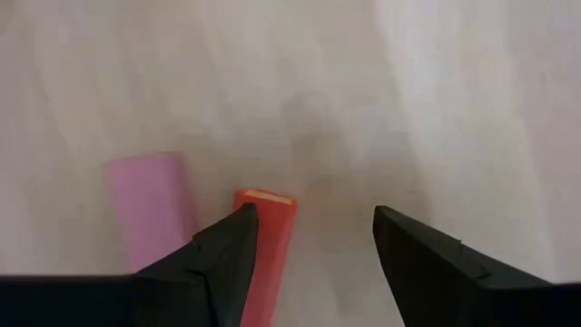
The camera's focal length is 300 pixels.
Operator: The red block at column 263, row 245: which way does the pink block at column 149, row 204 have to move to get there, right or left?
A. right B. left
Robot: A
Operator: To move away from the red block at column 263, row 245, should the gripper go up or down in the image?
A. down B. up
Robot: B
